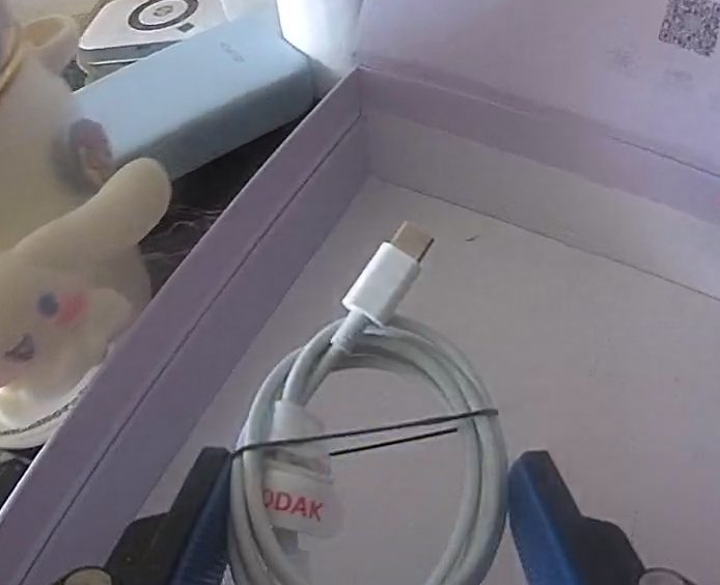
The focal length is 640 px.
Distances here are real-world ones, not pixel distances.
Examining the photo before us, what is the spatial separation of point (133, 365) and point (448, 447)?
0.097 m

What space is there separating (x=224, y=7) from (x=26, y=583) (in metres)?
0.289

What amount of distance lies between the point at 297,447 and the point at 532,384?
0.363 ft

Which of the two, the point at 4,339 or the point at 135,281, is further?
the point at 135,281

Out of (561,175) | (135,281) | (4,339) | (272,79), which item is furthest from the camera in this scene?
(272,79)

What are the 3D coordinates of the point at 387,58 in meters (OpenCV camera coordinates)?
(0.010, -0.084, 0.217)

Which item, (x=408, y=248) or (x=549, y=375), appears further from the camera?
(x=549, y=375)

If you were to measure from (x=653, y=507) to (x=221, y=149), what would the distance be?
222 mm

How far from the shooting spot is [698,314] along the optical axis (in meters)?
0.215

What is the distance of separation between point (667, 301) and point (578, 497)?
0.086 meters

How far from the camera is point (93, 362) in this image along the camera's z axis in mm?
153

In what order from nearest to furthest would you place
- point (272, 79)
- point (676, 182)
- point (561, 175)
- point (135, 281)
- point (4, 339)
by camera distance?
point (4, 339) < point (135, 281) < point (676, 182) < point (561, 175) < point (272, 79)

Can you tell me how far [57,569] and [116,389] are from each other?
0.055m

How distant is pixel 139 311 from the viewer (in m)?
0.166

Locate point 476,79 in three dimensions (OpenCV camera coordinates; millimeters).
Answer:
(40, -73, 207)

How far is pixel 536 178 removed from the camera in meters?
0.221

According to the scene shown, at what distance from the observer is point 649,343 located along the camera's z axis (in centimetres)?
21.0

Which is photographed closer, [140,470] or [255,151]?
[140,470]

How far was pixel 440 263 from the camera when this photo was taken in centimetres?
23.4

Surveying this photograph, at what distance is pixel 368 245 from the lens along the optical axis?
9.47 inches

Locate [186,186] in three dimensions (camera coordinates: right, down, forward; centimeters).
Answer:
(-7.7, -4.7, 27.2)

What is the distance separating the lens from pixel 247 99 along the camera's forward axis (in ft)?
0.872

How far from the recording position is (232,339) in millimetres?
204
